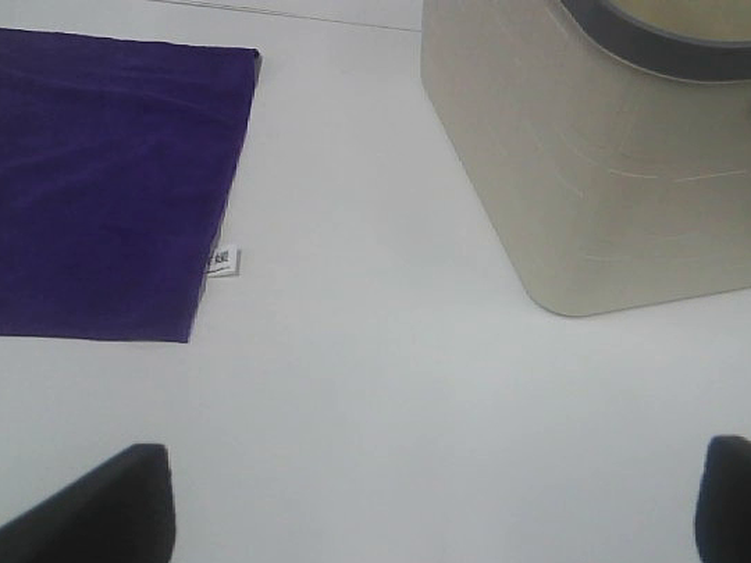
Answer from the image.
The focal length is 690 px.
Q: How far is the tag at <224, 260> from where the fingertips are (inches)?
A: 14.6 in
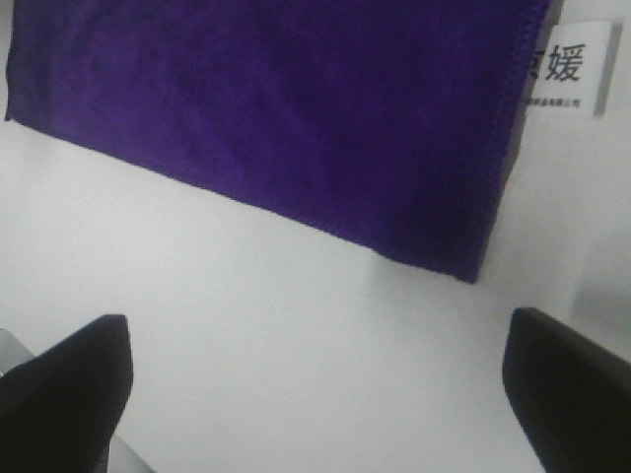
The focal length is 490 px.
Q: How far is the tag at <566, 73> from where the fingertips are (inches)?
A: 3.8 in
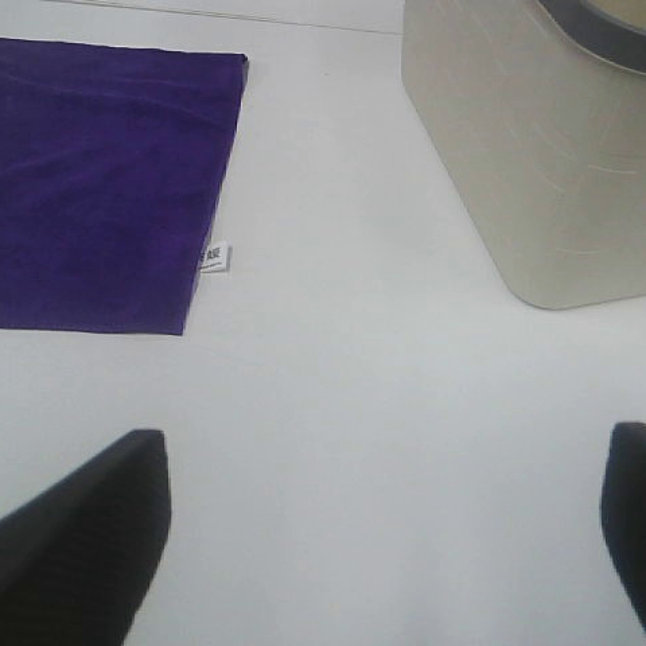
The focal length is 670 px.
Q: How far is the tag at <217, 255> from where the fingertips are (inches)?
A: 14.5 in
